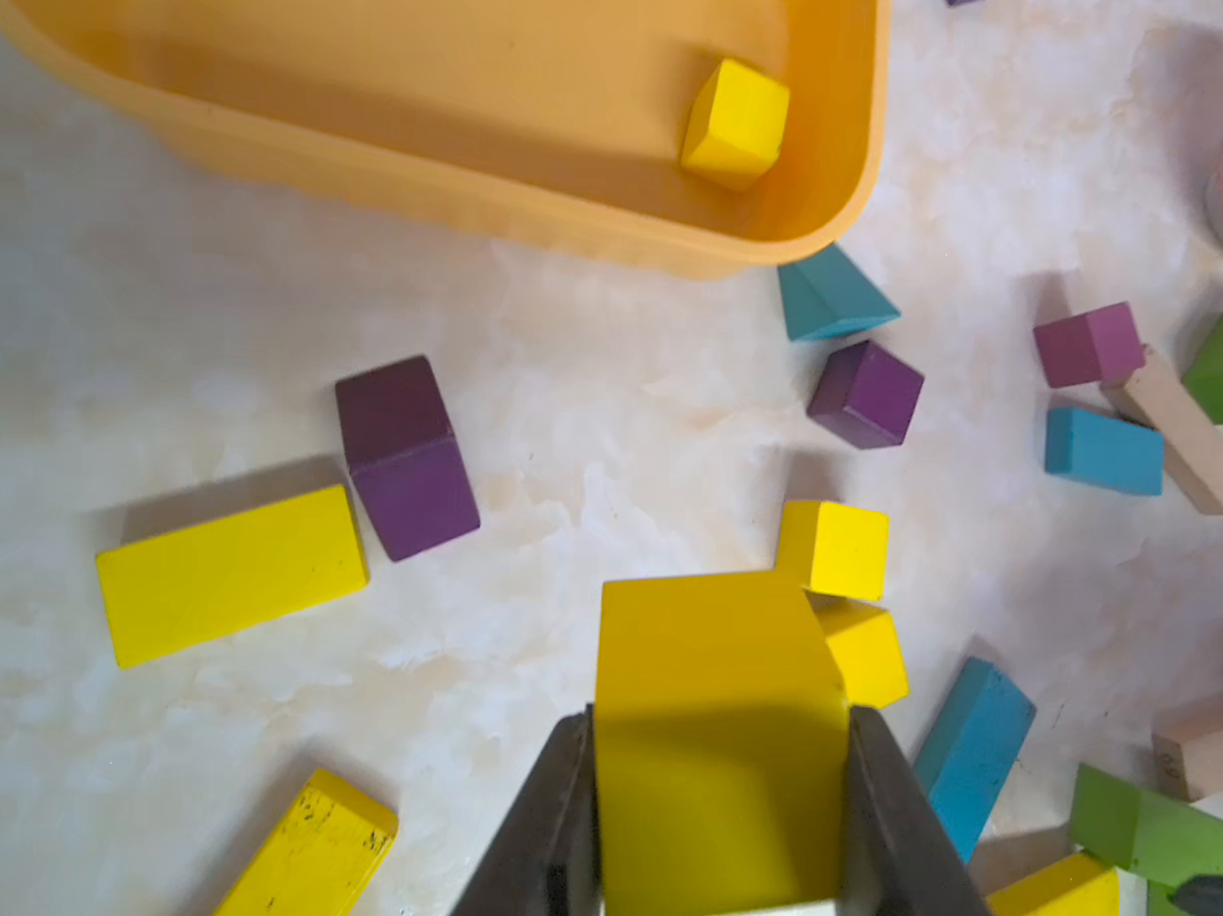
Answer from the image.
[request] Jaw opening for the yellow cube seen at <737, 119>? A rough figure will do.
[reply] I'd put it at 35 millimeters.
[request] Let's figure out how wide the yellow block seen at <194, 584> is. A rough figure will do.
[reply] Best guess: 29 millimeters.
